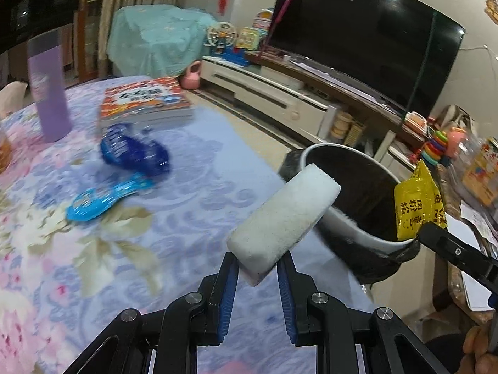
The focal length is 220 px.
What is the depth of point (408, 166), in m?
0.924
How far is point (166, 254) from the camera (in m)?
0.181
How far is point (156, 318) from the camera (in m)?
0.068
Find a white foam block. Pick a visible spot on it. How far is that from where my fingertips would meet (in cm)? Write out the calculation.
Where the fingertips would meet: at (255, 259), depth ≈ 13.1 cm
White foam block: at (284, 217), depth ≈ 11.4 cm
Forward = object depth − fingertip depth = 11.4 − 13.1 = -1.7 cm
Right of the fingertips ≈ 1.5 cm
Down from the fingertips ≈ -2.7 cm
Straight-line distance = √(forward² + right² + down²) = √((-1.7)² + 1.5² + (-2.7)²) = 3.5 cm
